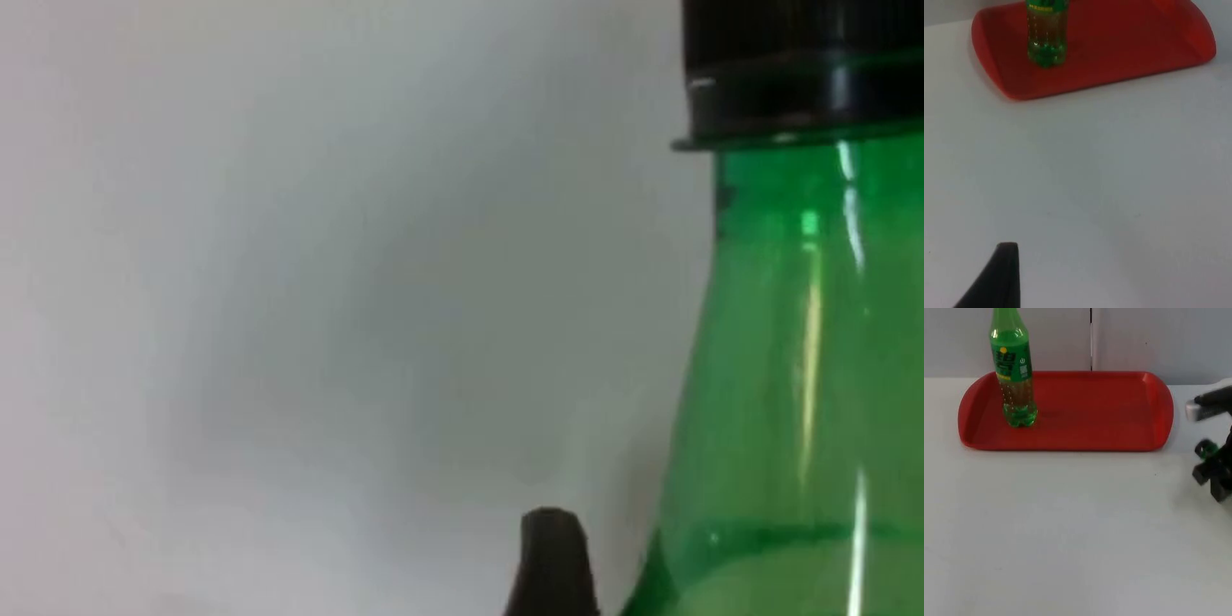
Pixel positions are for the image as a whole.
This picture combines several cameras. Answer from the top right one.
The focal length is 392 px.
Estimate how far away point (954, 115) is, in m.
0.57
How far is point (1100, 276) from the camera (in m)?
0.41
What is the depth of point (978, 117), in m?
0.56
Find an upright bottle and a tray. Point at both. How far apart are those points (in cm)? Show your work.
Upright bottle: pixel (1046, 35), depth ≈ 58.5 cm
Tray: pixel (1123, 54), depth ≈ 64.1 cm
Gap in the image plane ≈ 12.8 cm
Depth gap = 64.1 − 58.5 = 5.6 cm
Distance = √(gap in the image plane² + depth gap²) = √(12.8² + 5.6²) = 14.0 cm
